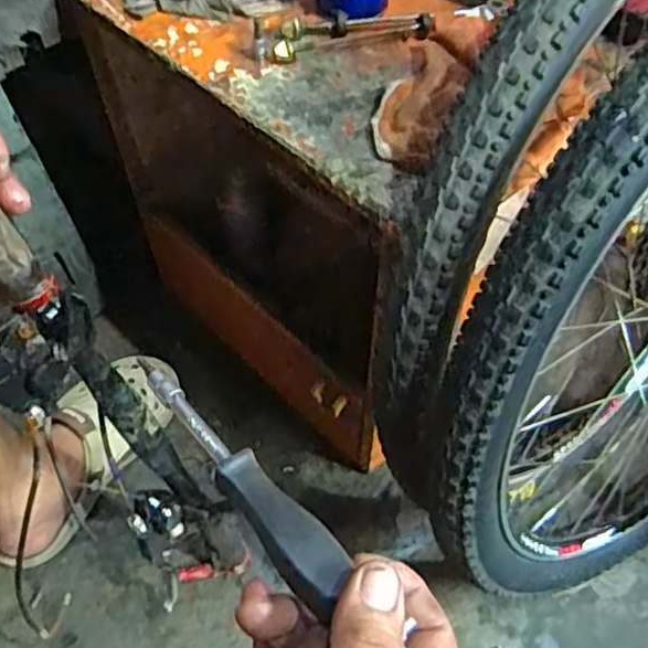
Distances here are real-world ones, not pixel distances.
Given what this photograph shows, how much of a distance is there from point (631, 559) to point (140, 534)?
0.566 meters

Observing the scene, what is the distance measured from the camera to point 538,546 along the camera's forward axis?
65.9 cm

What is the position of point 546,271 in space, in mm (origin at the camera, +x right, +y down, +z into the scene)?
(128, -31, 408)

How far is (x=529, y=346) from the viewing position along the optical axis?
425mm

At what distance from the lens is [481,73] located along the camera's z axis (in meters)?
0.438

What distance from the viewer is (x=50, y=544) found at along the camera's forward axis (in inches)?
32.12

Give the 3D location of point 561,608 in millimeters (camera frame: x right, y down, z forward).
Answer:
(270, 324, 807)

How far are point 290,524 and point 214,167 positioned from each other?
2.223ft

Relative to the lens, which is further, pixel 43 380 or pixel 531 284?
pixel 43 380

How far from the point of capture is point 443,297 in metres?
0.470

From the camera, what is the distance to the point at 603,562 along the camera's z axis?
780mm

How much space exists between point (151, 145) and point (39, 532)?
1.543 ft

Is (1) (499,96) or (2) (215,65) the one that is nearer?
(1) (499,96)

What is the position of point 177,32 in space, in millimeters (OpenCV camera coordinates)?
(-126, -251, 614)

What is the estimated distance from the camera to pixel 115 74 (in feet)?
2.581

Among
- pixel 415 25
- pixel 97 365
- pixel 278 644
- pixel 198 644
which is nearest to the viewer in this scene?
pixel 278 644

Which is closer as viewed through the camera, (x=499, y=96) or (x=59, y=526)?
(x=499, y=96)

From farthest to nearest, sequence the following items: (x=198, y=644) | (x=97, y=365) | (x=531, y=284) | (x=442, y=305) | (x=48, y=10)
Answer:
(x=198, y=644) > (x=48, y=10) > (x=97, y=365) > (x=442, y=305) > (x=531, y=284)

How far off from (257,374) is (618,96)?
1.918 ft

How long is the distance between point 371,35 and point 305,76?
2.98 inches

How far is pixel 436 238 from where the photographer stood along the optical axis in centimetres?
45.8

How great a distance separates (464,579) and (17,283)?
611 mm

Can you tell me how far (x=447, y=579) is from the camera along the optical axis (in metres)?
0.836
